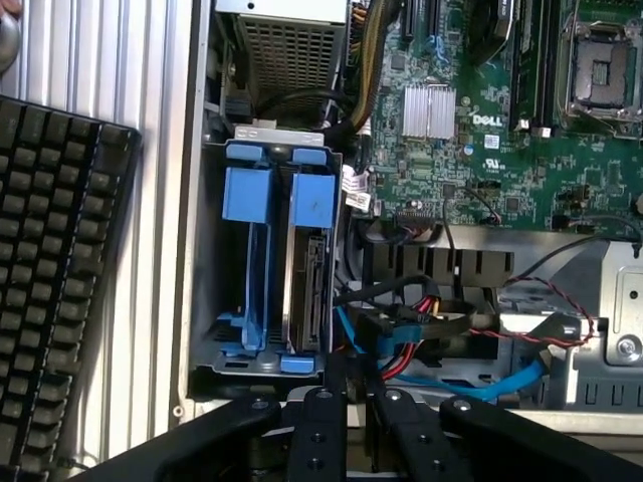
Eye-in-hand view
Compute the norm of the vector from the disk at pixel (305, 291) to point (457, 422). 12.1 cm
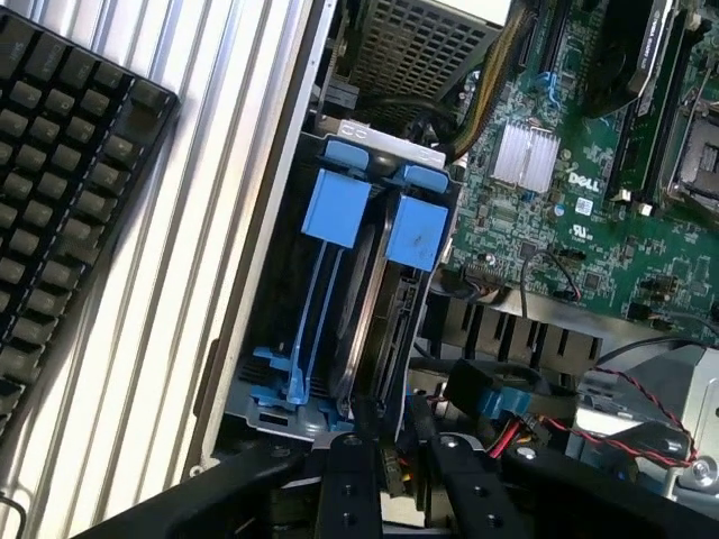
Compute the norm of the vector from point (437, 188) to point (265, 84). 20.9 cm
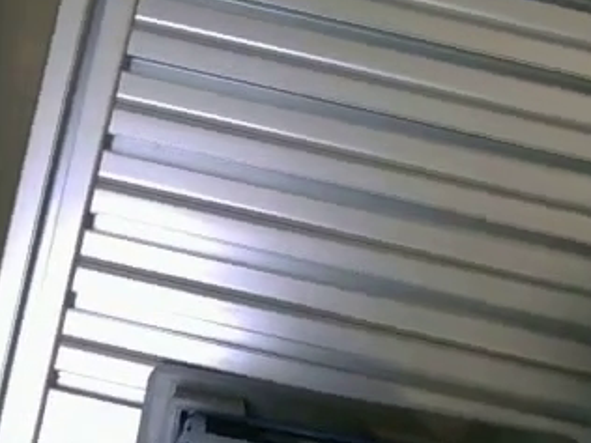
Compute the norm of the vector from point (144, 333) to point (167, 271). 3.2 cm
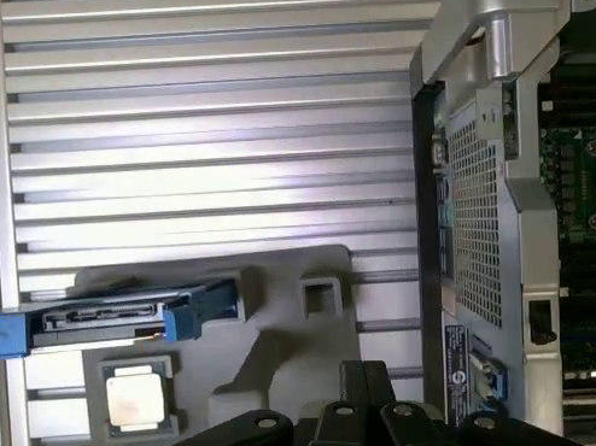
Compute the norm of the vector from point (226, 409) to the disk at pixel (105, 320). 7.2 cm
